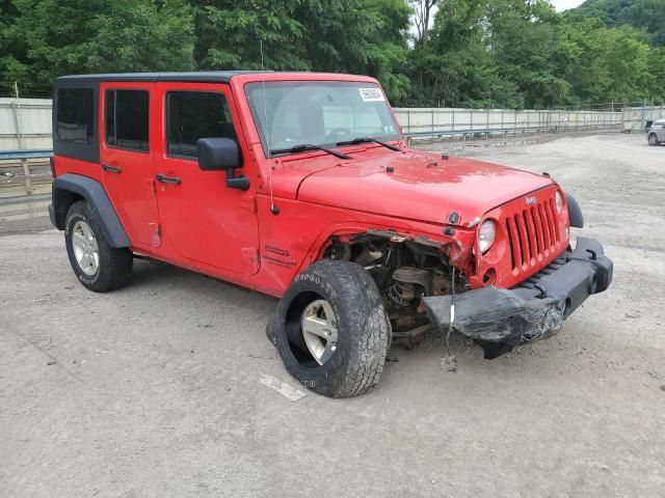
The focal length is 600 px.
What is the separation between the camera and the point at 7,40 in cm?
2222

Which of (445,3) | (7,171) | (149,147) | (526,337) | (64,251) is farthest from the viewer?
(445,3)

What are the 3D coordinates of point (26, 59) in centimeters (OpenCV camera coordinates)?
(-1176, -729, 2297)

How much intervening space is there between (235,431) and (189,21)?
68.6 feet

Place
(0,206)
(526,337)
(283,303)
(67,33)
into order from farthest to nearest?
1. (67,33)
2. (0,206)
3. (283,303)
4. (526,337)

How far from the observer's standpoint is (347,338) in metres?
3.52

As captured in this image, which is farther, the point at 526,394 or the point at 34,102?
the point at 34,102

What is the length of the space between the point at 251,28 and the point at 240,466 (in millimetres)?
24931

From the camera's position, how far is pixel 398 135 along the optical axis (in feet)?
17.1

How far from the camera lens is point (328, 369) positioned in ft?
12.0

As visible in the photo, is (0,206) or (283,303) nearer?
(283,303)

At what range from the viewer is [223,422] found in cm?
348

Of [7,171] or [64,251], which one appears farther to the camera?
[7,171]

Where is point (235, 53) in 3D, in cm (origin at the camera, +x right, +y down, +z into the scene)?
(-422, -850, 2594)

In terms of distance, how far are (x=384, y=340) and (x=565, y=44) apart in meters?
66.3

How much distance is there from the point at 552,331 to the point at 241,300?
3.06 meters

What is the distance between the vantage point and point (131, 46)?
19.1 m

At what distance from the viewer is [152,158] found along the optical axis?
4918 mm

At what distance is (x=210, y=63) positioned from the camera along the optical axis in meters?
24.9

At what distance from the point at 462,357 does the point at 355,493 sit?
67.2 inches

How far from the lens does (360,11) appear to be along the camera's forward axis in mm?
31734

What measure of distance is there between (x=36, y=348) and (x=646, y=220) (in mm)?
8297

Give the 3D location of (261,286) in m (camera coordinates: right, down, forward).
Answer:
(-0.52, 0.28, 4.36)
